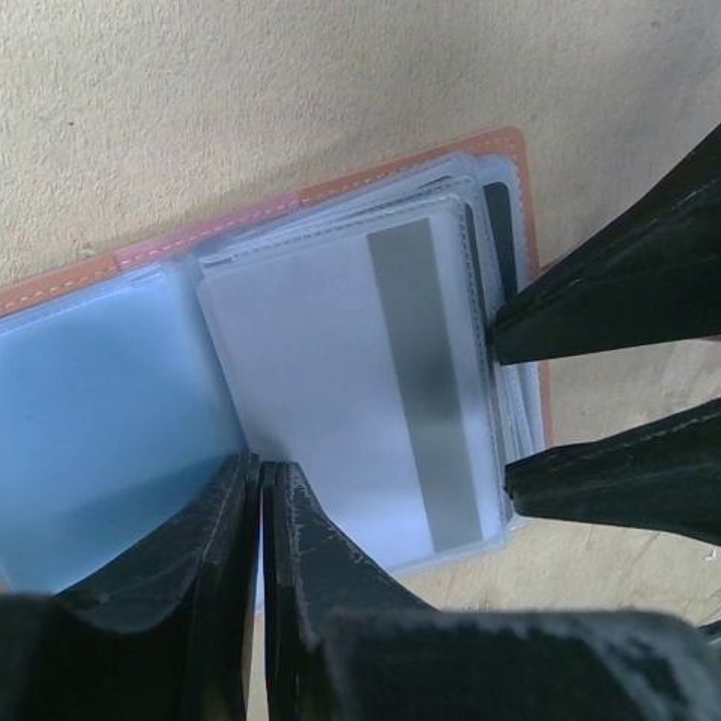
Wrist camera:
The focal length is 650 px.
<question>What is the Euclidean distance from the gripper fingertips to the card holder located at (36, 412)?
Options: 11 millimeters | 50 millimeters | 24 millimeters</question>
<answer>50 millimeters</answer>
